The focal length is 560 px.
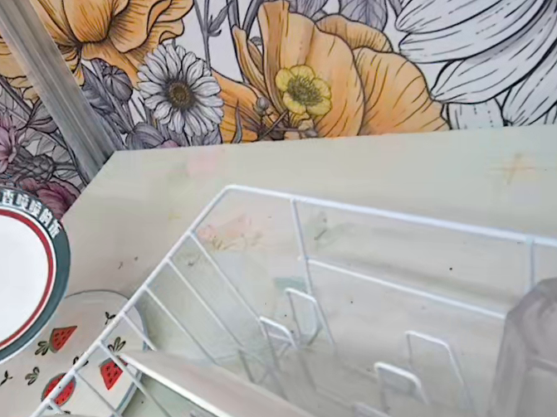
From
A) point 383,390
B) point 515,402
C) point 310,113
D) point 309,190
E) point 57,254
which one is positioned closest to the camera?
point 515,402

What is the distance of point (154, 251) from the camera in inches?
24.12

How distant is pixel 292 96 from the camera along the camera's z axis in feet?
2.198

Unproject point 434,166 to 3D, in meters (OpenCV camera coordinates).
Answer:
(0.126, -0.027, 0.559)

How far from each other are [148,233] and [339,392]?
12.56 inches

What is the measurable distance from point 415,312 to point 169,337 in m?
0.208

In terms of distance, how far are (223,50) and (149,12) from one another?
0.327 feet

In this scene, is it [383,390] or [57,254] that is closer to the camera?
[383,390]

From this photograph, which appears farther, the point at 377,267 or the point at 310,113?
the point at 310,113

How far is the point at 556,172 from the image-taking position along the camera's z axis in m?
0.506

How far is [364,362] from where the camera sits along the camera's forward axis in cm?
42.3

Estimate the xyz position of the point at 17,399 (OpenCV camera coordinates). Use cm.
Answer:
(-25.9, 17.6, 49.7)

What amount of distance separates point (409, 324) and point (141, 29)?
46.1 centimetres

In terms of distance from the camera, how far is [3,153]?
738 millimetres

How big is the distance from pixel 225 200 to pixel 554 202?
0.967ft

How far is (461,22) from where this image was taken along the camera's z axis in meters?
0.551

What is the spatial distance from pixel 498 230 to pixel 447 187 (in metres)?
0.083

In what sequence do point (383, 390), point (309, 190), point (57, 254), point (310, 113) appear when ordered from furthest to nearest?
point (310, 113) → point (309, 190) → point (57, 254) → point (383, 390)

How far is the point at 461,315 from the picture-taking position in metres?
0.432

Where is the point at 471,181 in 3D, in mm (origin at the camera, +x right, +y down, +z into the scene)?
(148, -13, 530)

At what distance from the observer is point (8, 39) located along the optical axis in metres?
0.745

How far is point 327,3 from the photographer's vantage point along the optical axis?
58.7 centimetres

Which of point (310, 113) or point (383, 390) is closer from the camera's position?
point (383, 390)
